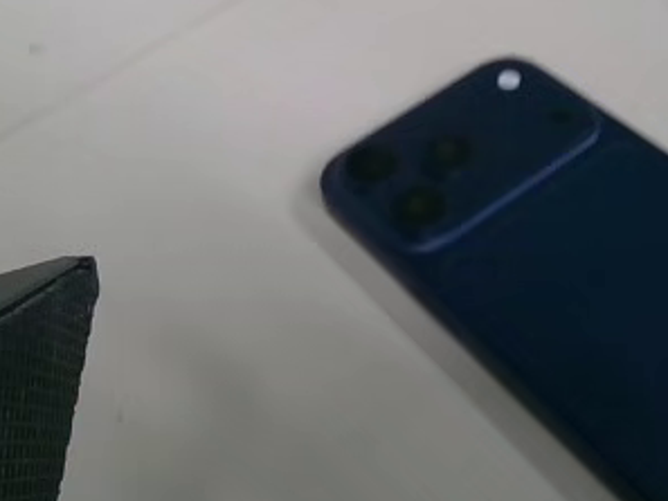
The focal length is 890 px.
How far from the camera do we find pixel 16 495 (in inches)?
3.10

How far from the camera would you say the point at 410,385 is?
19.8 cm

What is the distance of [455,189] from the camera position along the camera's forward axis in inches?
8.65

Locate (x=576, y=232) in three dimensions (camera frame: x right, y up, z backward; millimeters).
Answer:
(57, 4, -210)

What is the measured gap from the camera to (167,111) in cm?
25.9

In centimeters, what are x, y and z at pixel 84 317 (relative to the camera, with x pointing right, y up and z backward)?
(-2.8, -0.7, -9.9)

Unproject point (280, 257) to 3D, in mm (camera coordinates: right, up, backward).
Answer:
(-13, -2, -223)

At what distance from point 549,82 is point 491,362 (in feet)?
0.282

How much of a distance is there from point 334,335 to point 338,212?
0.034 m

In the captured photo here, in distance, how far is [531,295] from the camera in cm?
20.0

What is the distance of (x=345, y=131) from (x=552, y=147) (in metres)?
0.057

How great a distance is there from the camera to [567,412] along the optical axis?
18.2 cm

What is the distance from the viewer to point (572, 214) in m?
0.213

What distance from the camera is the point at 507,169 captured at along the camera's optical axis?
0.728 feet

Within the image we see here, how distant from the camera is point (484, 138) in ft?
0.752
